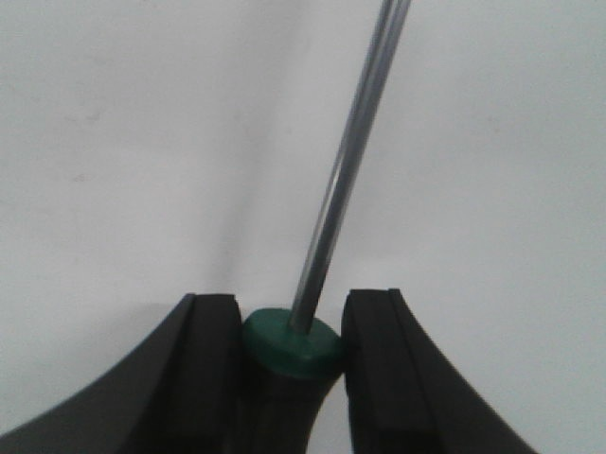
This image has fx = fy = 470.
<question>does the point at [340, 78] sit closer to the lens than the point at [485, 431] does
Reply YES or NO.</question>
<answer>NO</answer>
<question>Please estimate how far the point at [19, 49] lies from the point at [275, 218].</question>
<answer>My estimate is 3.2 in.</answer>
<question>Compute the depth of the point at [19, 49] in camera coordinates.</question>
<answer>Looks like 4.8 in.</answer>
